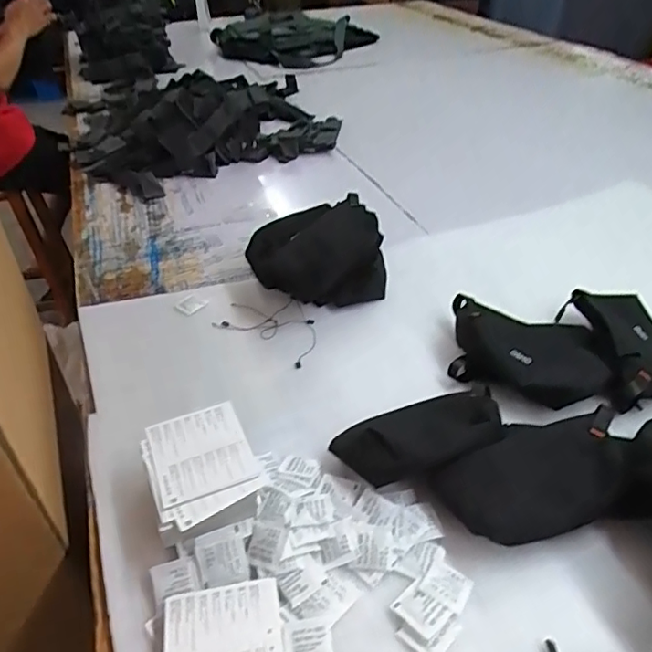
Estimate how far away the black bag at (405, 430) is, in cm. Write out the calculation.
Opposite edges: (335, 456), (496, 403)
Actual size ≈ 18.2 cm
Apparent size = sqrt((496 - 335)^2 + (456 - 403)^2) = 169 px
Focal length ≈ 550 px
Distance from the camera = focal length * actual size / apparent size = 550 * 18.2 / 169 = 59.2 cm
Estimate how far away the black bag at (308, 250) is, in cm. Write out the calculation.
Opposite edges: (245, 251), (381, 251)
Actual size ≈ 21.1 cm
Apparent size = 381 - 245 = 136 px
Distance from the camera = focal length * actual size / apparent size = 550 * 21.1 / 136 = 85.3 cm
